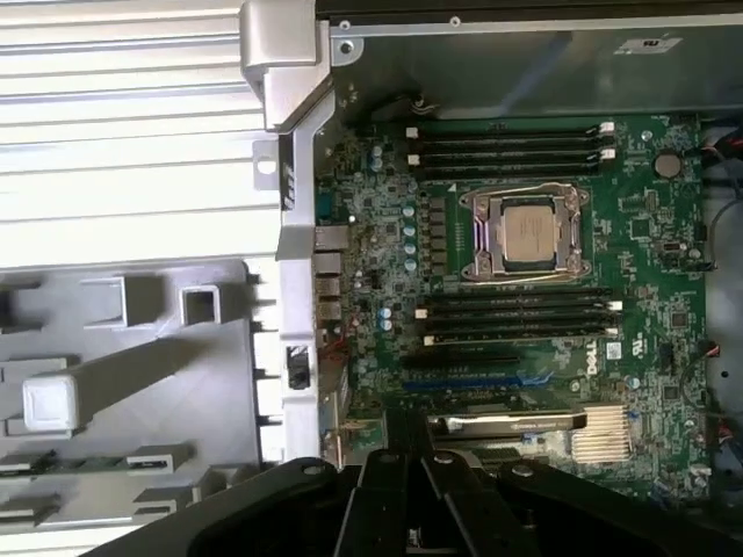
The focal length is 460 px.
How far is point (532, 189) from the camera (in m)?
0.353
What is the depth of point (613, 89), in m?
0.310
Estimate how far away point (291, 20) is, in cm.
20.7
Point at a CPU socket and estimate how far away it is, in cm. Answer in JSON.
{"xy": [527, 226], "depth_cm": 35.0}
